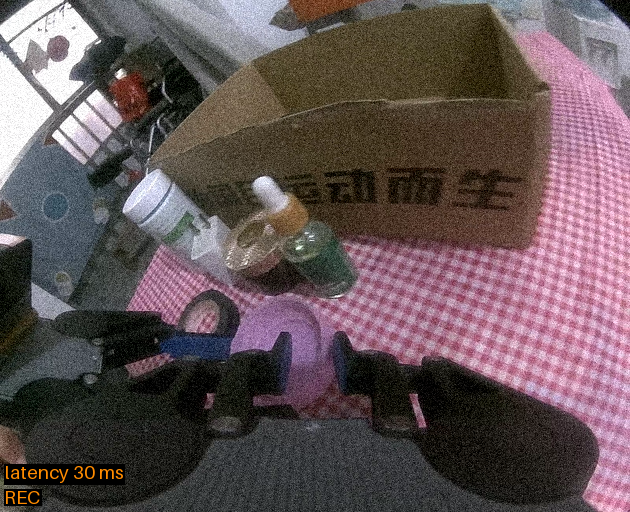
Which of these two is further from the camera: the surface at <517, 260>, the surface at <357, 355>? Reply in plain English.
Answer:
The more distant is the surface at <517, 260>.
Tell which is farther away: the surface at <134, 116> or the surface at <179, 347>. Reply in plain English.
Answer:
The surface at <134, 116>, it's more distant.
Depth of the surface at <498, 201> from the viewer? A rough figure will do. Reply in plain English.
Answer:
Looks like 129 mm.
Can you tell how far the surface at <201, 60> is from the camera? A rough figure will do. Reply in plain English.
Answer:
It's 1008 mm away.
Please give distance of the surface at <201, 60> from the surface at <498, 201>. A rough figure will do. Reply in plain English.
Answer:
About 1389 mm apart.
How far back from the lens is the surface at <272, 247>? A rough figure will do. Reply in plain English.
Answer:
196 mm, roughly.
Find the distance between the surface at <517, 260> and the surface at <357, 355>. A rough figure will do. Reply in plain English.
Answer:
approx 129 mm
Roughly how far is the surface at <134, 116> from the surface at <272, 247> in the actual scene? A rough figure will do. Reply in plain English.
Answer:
About 1831 mm apart.
